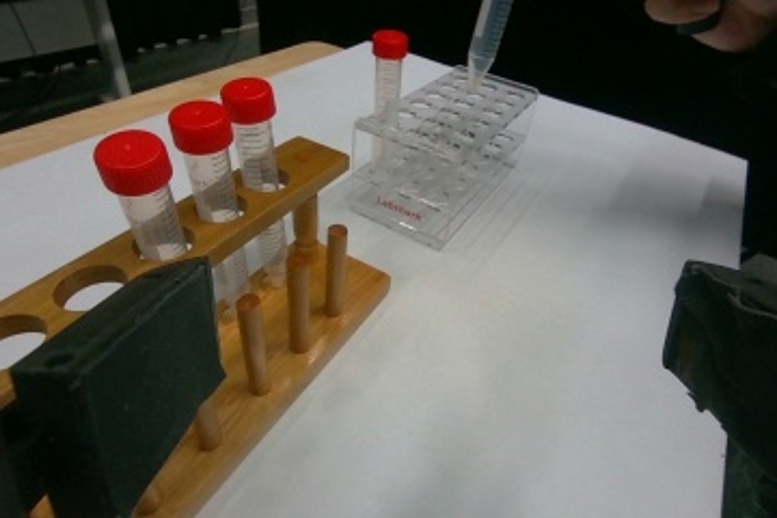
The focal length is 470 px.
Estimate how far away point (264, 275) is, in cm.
26.8
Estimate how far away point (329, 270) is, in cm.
23.4
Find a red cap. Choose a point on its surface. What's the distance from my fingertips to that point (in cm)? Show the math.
Where the fingertips would meet: at (437, 290), depth ≈ 11.4 cm
Red cap: at (132, 156), depth ≈ 14.3 cm
Ahead = object depth − fingertip depth = 14.3 − 11.4 = 2.9 cm
Right of the fingertips ≈ -9.1 cm
Down from the fingertips ≈ -3.9 cm
Straight-line distance = √(ahead² + right² + down²) = √(2.9² + (-9.1)² + (-3.9)²) = 10.3 cm
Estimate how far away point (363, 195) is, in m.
0.351
